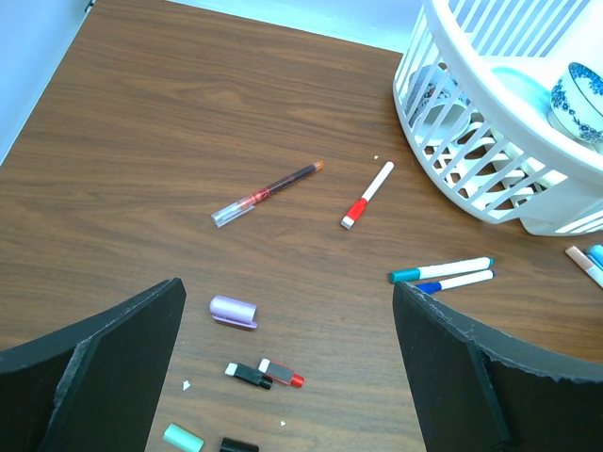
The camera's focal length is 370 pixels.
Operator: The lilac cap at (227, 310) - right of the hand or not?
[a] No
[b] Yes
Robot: a
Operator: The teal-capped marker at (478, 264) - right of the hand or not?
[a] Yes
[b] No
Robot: a
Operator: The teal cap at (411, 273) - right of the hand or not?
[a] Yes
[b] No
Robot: a
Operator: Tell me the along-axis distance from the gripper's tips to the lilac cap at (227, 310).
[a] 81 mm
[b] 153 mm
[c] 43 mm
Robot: a
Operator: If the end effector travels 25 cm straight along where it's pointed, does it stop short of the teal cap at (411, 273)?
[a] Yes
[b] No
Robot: b
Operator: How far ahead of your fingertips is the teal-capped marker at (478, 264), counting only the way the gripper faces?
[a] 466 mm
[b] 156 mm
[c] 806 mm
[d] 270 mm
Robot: b
